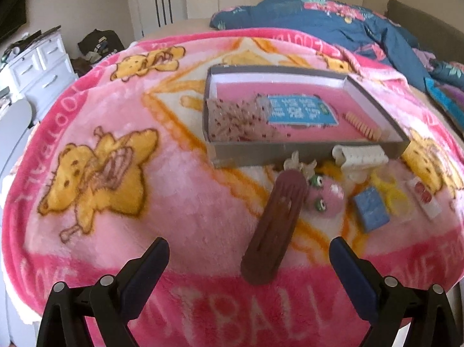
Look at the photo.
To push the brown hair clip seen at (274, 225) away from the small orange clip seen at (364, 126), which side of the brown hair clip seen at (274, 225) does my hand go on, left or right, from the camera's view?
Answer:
right
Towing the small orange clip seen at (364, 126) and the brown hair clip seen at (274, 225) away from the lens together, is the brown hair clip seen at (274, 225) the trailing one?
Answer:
yes
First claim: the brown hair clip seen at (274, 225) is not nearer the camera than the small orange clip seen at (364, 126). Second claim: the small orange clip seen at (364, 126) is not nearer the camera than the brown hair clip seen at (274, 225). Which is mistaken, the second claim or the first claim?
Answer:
the first claim
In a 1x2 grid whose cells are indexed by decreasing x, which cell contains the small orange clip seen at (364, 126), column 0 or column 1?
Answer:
column 0
